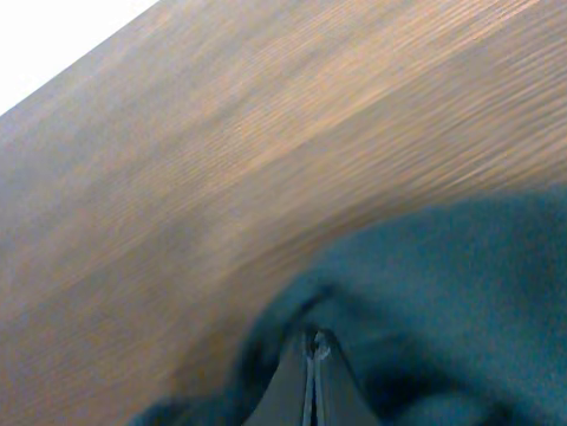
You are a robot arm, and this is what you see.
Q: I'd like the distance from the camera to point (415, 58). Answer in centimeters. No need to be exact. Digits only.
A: 15
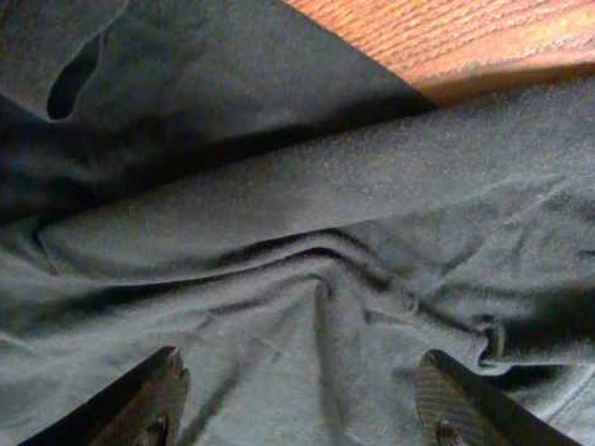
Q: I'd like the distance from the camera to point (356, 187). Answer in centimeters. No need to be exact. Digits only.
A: 15
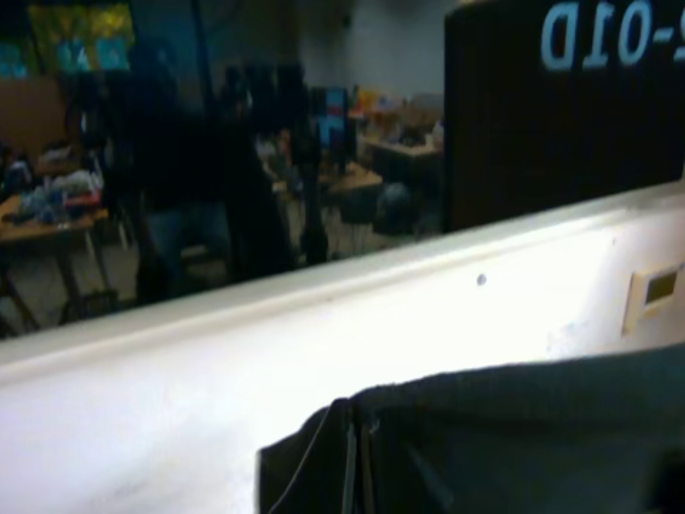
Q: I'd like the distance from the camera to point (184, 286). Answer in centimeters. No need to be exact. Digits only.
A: 57
